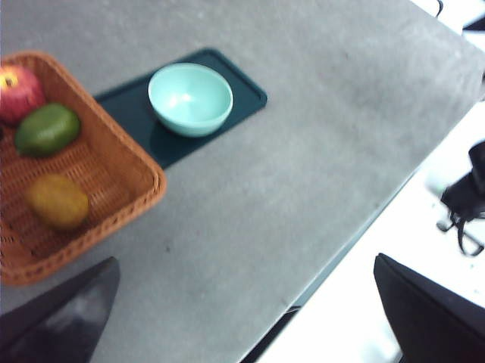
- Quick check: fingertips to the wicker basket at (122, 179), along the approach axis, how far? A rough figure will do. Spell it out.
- thirty-two centimetres
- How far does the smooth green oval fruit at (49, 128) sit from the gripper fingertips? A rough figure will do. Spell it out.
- thirty-nine centimetres
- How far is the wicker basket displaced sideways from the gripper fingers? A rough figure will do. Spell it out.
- left by sixteen centimetres
